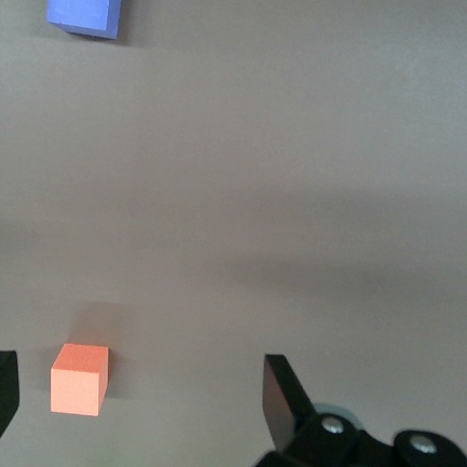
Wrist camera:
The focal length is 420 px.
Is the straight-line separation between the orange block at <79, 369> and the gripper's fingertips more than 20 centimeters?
Yes.

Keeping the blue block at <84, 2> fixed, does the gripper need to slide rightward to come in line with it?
No.

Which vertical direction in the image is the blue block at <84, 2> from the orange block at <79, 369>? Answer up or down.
Up.

